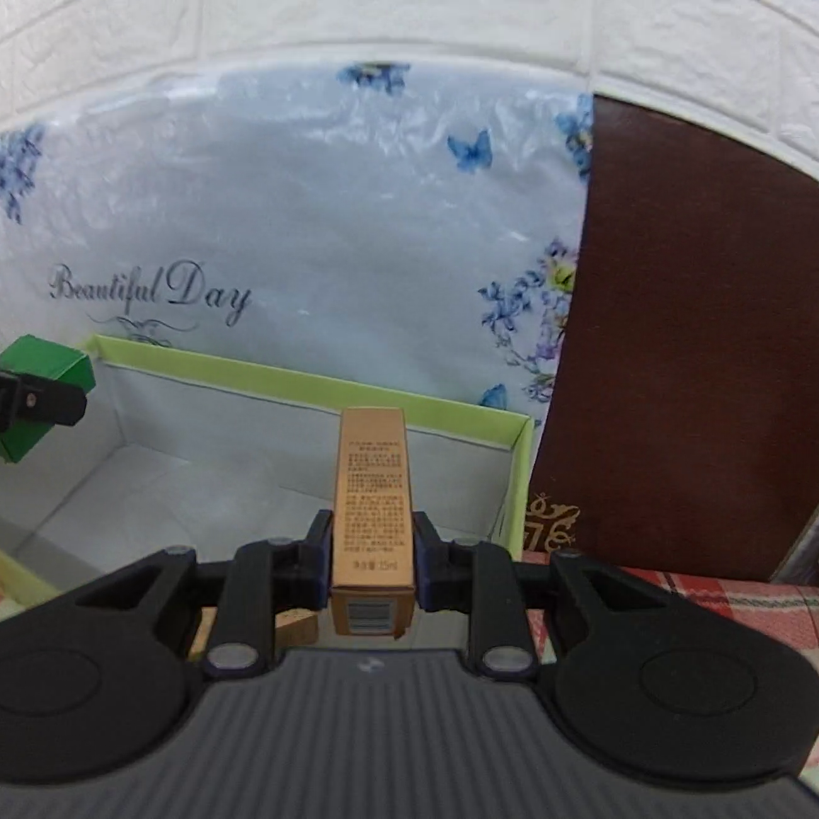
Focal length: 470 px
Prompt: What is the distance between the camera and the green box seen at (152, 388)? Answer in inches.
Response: Roughly 11.0 inches

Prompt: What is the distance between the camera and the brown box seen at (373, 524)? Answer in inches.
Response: Roughly 4.8 inches

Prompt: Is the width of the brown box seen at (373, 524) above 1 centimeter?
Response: Yes

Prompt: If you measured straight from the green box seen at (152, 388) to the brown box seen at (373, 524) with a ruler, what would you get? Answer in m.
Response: Roughly 0.214 meters

